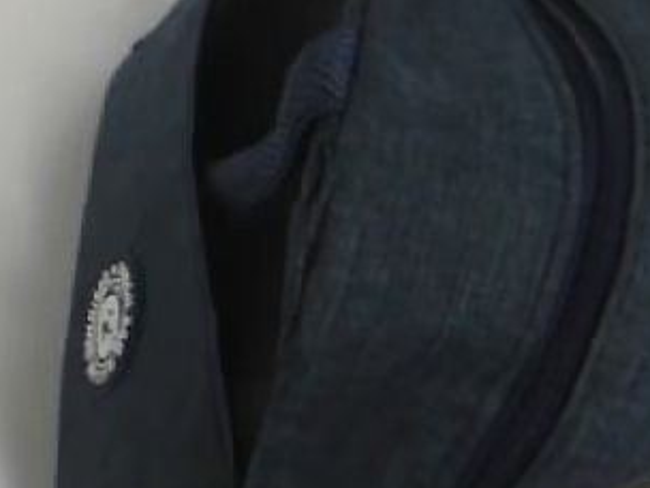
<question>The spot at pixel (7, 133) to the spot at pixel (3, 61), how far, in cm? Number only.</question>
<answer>3.3</answer>
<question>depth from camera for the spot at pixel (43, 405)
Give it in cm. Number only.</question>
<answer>33.5</answer>
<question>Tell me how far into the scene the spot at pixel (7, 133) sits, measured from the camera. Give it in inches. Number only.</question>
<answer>14.9</answer>
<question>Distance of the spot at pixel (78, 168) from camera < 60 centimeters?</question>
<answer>yes</answer>
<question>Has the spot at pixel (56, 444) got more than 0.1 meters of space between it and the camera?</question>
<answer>yes</answer>
